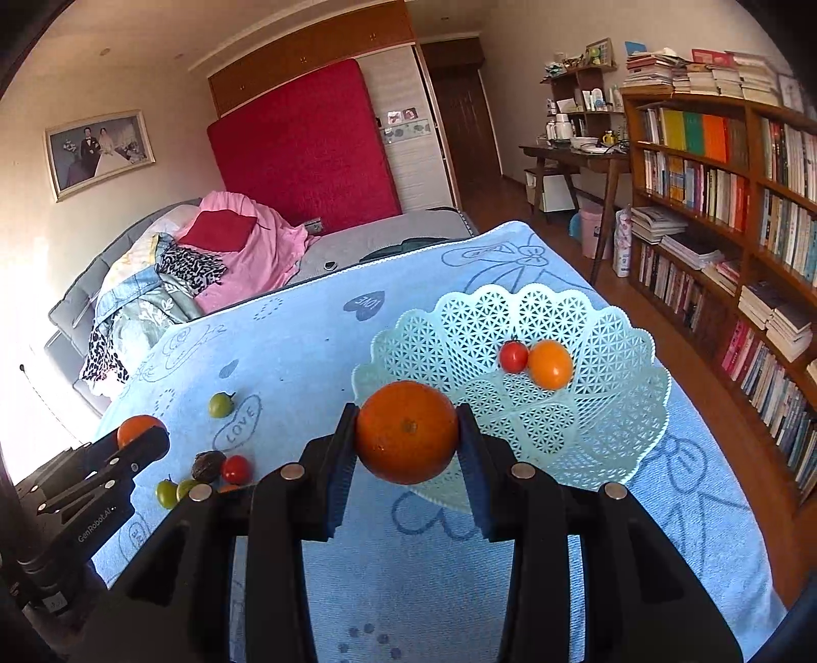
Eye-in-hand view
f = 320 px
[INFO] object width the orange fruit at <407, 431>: 3 centimeters.
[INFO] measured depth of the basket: 18 centimeters.
